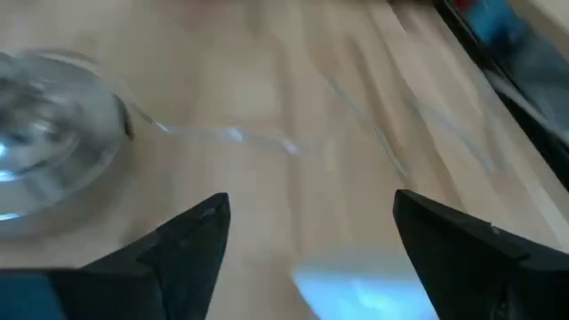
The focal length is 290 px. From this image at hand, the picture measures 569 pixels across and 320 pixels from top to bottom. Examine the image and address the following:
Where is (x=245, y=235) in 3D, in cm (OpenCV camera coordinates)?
(-3.0, 6.0, 22.9)

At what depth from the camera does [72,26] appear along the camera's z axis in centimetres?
33.8

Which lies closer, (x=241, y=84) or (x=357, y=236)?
(x=357, y=236)

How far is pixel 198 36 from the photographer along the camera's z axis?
364 mm

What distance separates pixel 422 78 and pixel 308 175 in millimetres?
237

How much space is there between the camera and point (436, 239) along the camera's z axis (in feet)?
0.27

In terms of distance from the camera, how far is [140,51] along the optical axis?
33.2cm

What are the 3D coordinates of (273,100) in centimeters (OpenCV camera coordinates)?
(-1.1, -6.6, 32.0)

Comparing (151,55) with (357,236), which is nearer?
(357,236)

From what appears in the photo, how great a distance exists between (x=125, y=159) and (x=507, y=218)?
358 mm

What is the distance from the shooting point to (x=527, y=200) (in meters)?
0.29

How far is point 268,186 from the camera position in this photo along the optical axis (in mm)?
257

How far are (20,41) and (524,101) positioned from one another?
0.60 metres

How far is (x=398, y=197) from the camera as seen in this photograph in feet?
0.34

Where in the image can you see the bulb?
[356,289]

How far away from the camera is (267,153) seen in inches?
10.91

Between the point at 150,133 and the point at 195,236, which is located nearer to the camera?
the point at 195,236

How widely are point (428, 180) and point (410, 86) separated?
5.73 inches

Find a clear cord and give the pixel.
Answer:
[230,134]
